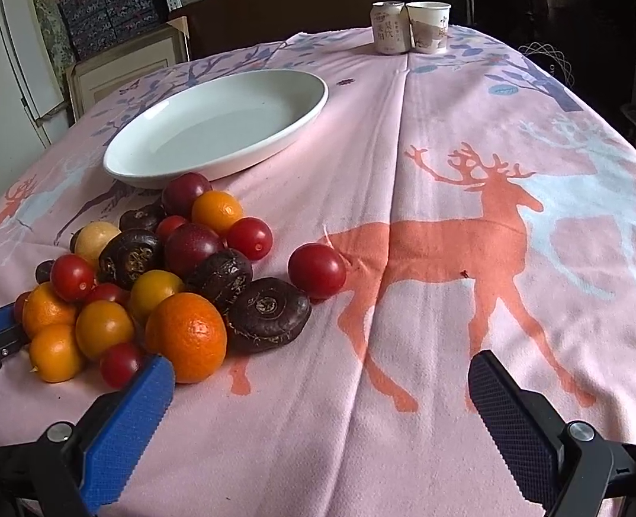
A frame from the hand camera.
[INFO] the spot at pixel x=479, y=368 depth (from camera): 101 mm
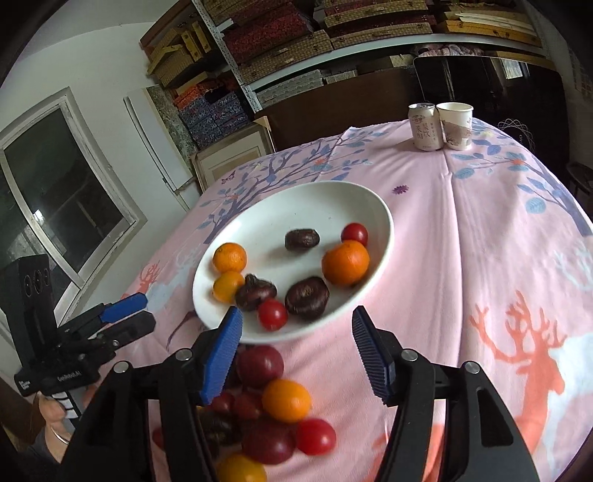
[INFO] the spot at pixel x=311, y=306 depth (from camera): 192 mm
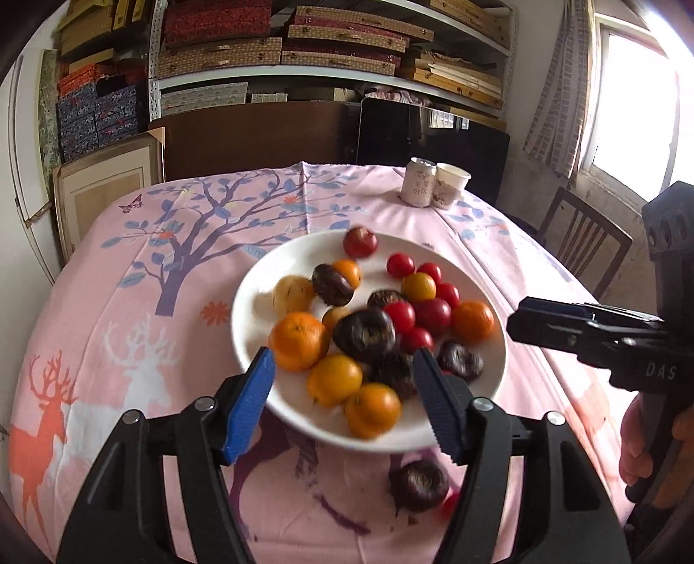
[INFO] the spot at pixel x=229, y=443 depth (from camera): 63 mm
